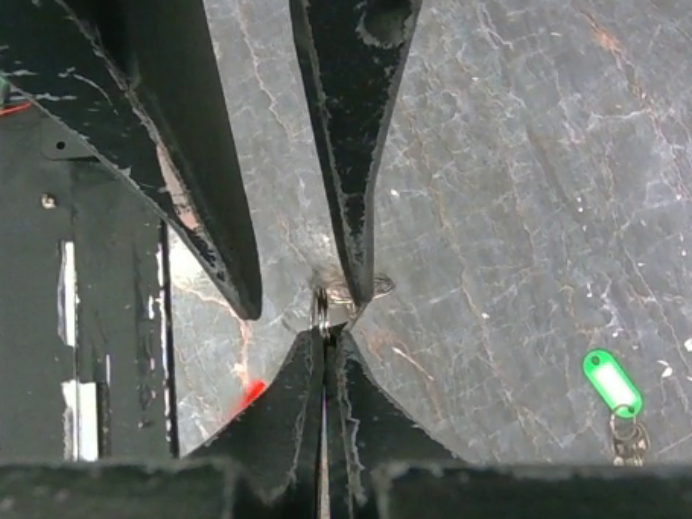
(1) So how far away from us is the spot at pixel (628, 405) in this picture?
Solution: 435 millimetres, roughly.
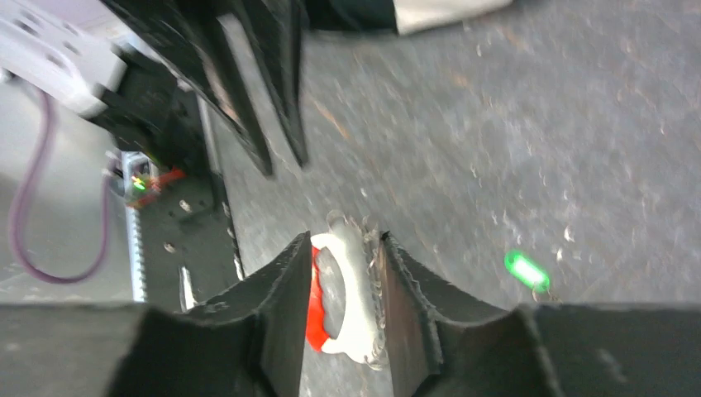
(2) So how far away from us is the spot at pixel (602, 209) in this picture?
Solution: 386 millimetres, roughly.
